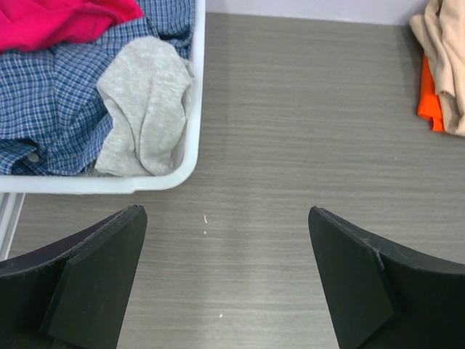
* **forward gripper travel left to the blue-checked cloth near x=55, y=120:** 0.150 m
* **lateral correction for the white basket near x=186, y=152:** left
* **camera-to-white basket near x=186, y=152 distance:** 0.298 m
